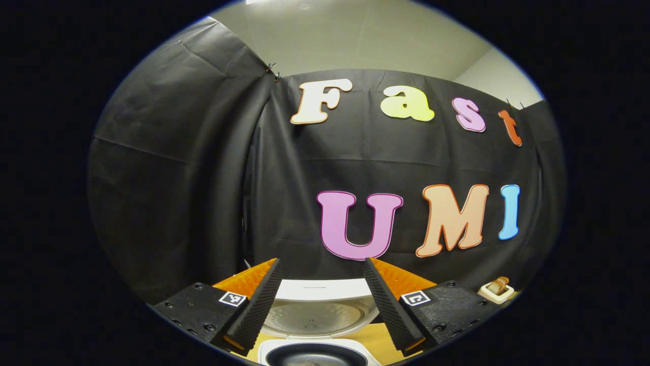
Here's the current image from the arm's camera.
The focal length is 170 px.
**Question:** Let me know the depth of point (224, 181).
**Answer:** 494 mm

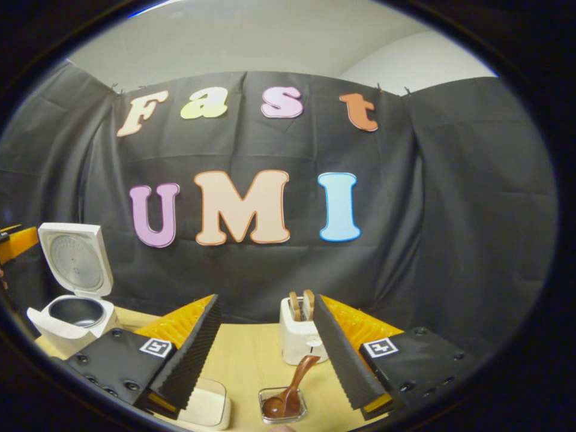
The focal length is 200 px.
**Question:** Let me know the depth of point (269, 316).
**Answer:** 707 mm

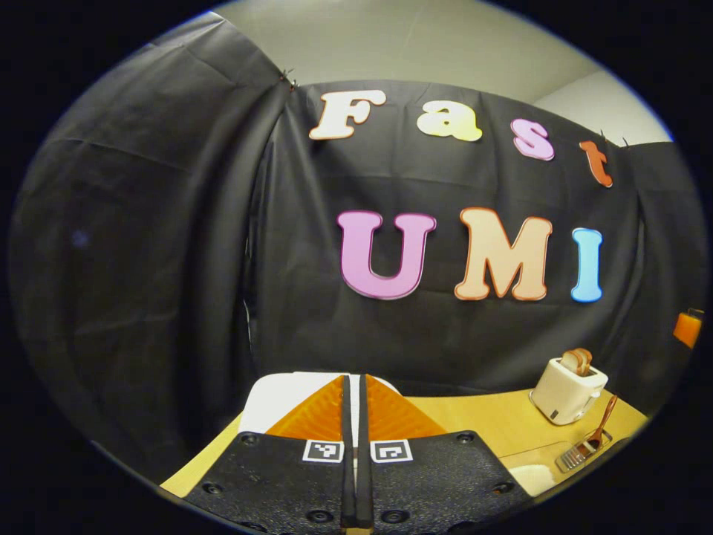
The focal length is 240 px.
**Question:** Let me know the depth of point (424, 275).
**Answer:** 662 mm

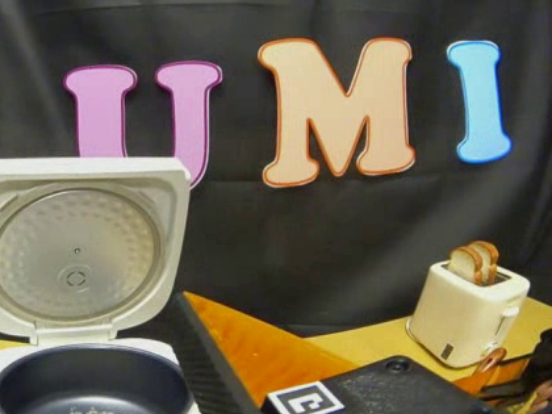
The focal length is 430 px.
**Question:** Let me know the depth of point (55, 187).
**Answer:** 351 mm

